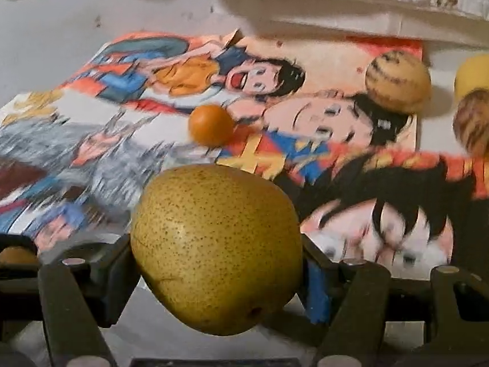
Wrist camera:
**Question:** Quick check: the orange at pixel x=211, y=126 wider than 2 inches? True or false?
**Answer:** false

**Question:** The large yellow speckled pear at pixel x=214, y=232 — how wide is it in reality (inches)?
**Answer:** 1.9

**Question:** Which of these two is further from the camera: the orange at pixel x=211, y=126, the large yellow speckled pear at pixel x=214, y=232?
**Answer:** orange

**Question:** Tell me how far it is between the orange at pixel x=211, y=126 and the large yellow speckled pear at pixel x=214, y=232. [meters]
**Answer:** 0.210

